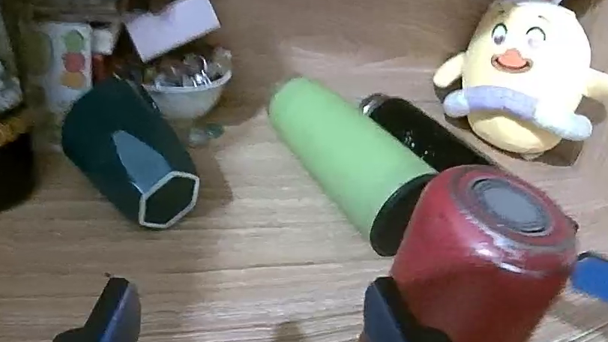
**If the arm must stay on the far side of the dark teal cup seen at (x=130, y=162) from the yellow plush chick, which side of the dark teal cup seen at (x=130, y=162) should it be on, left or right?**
left

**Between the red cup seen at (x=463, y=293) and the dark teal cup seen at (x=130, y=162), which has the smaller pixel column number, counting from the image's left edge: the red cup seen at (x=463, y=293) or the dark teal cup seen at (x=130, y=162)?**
the dark teal cup

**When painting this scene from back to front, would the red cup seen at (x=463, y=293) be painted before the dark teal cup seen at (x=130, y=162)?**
no

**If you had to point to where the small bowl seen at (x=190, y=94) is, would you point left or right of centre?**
left

